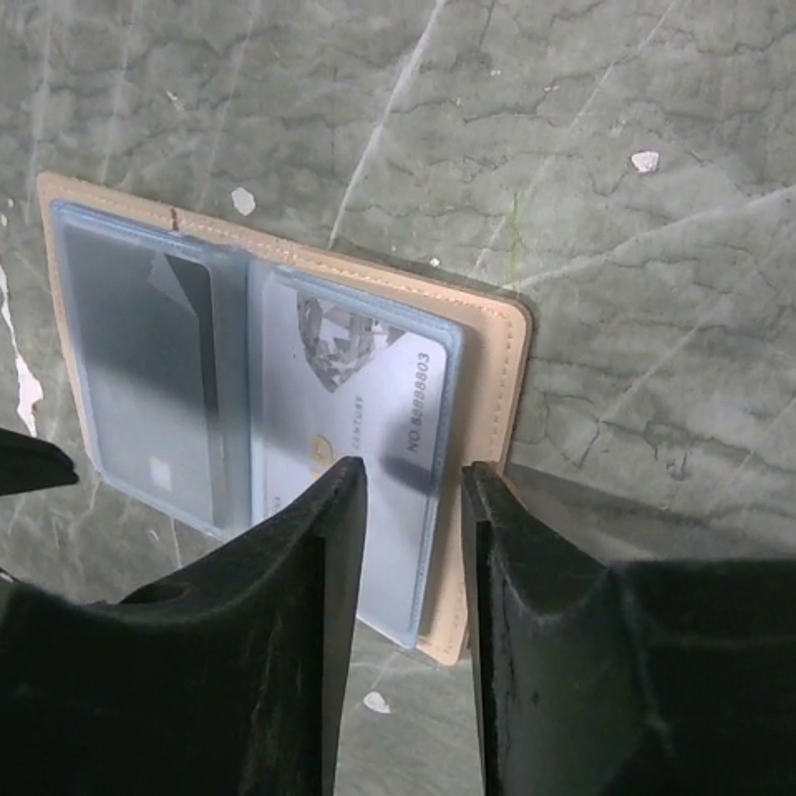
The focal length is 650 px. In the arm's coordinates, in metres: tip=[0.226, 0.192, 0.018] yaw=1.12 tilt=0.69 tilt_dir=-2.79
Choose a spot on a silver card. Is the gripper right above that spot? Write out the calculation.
Silver card: at (352, 398)
Where the gripper would land: (430, 462)
Error right in the picture ≈ -0.021 m
Error up in the picture ≈ 0.011 m
Picture right, in the arm's axes = (cos(yaw), sin(yaw)) = (cos(1.12), sin(1.12)) = (0.436, 0.900)
Picture up, in the arm's axes = (-sin(yaw), cos(yaw)) = (-0.900, 0.436)
Move = error right * picture right + error up * picture up = -0.021 * (0.436, 0.900) + 0.011 * (-0.900, 0.436) = (-0.019, -0.014) m
Goal = tip + move = (0.226, 0.192) + (-0.019, -0.014) = (0.207, 0.178) m
Length of the move = sqrt((-0.019)^2 + (-0.014)^2) = 0.024 m
Lined up (within 0.02 m)? 0.024 >= 0.02, so no
